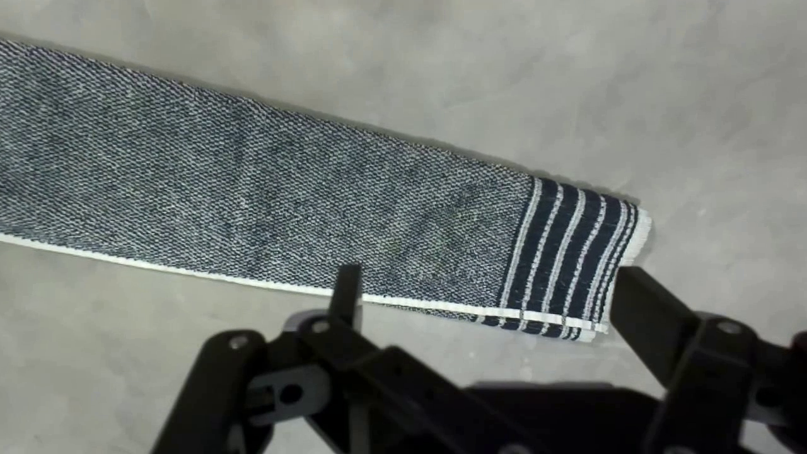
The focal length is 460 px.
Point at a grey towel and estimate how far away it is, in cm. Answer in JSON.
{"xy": [172, 177], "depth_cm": 35.5}
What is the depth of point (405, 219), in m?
0.376
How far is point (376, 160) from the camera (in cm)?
36.3
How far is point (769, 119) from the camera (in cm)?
39.6
